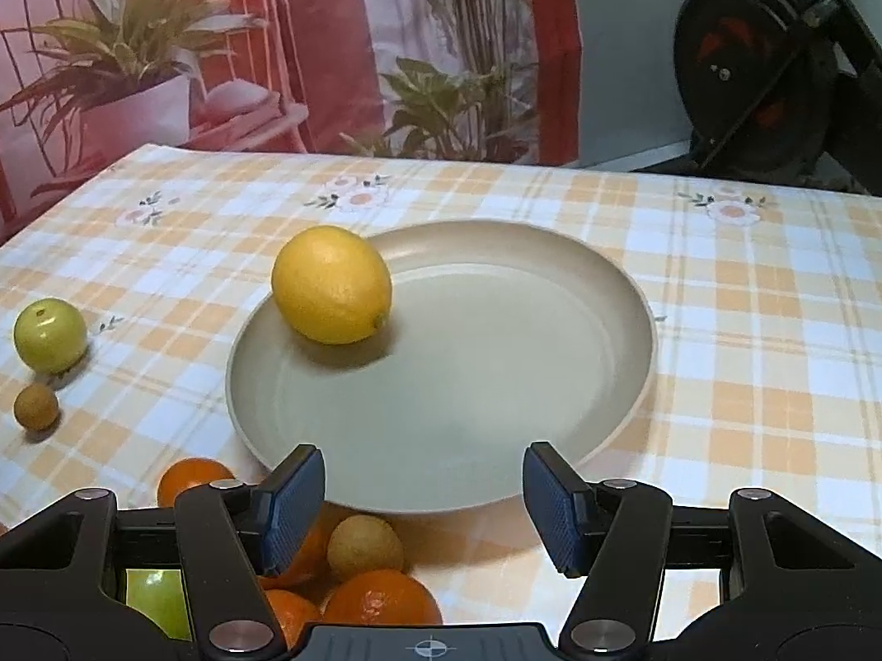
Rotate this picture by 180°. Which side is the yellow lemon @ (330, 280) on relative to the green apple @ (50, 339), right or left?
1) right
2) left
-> 2
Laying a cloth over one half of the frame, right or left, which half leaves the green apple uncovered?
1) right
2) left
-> 1
